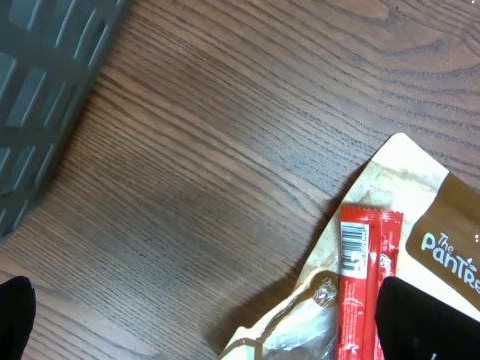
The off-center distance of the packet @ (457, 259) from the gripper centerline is 158 millimetres to the right.
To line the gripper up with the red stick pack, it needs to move 103 millimetres to the right.
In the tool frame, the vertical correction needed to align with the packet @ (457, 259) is 57 millimetres down.
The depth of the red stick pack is 193 millimetres.
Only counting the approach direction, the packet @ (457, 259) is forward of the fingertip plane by 85 millimetres.
